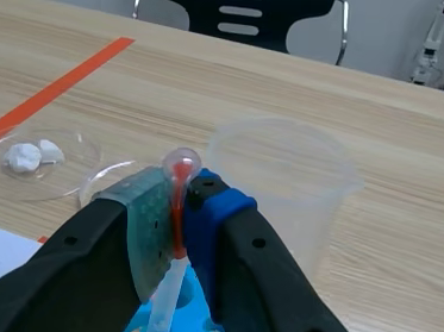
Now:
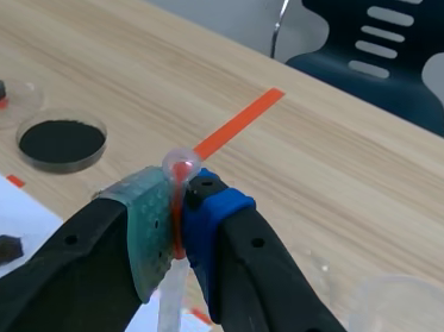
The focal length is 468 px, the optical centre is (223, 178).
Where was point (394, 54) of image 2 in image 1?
[256, 30]
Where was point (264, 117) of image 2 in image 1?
[114, 61]
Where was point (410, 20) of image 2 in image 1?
out of view
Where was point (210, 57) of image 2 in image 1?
[49, 20]
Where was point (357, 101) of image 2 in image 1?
[211, 39]
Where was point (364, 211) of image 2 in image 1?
[231, 122]
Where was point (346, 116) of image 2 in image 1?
[202, 51]
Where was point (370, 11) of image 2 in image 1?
out of view
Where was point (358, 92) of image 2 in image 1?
hidden
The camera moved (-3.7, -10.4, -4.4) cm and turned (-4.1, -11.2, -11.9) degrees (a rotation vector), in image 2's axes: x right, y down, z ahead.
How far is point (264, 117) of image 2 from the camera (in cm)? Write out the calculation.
In image 1: (114, 61)
Lens distortion: small
With the camera's turn undone = (114, 61) rotated by (4.1, 11.2, 11.9) degrees = (235, 17)
Shift in y = 17 - 117 = -100 px
Pixels from centre = 17 - 178 = -161 px
Depth = (focal length × move down - pixels from centre × move ahead) / shift = (468 × (-10.4) - (-161) × (-4.4)) / (-100) = (-4867.2 - 708.4) / (-100) = -5575.6 / (-100) = 55.8 cm
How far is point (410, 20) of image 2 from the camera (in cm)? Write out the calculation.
In image 1: out of view, so can't triangulate
Depth by eye ≈ 111.6 cm
